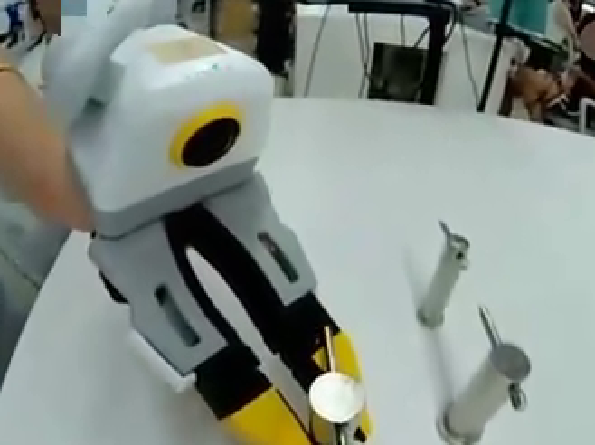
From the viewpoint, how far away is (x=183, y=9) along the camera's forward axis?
399.4 centimetres

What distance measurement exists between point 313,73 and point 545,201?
1.804 metres

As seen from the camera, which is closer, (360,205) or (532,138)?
(360,205)

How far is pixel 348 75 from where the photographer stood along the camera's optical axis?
77.57 inches

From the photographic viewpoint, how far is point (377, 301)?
9.41 inches

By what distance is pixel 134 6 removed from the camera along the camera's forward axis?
0.366ft

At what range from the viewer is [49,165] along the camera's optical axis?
0.160 meters

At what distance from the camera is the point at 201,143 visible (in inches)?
4.78

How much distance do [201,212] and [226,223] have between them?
1.2cm

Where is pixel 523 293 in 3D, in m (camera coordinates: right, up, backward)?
(0.167, -0.048, -0.245)

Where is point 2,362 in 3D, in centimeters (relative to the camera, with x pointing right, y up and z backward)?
(-22.3, -9.1, -20.9)

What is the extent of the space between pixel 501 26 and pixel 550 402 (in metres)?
1.767

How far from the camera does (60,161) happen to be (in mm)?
159

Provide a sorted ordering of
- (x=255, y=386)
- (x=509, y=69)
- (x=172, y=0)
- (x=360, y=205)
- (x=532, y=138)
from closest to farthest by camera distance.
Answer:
(x=255, y=386) → (x=360, y=205) → (x=532, y=138) → (x=509, y=69) → (x=172, y=0)

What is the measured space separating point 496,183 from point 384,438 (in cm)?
31.6

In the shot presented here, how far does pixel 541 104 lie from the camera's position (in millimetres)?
1829

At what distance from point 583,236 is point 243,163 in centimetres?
34.6

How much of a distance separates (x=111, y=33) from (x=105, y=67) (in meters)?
0.012

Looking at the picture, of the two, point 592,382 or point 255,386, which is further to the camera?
point 592,382

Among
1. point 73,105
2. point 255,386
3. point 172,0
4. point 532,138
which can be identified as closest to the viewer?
point 73,105

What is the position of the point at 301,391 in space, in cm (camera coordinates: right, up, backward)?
(0.1, -8.7, -18.6)

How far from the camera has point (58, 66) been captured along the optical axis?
0.099 metres

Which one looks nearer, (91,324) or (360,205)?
(91,324)
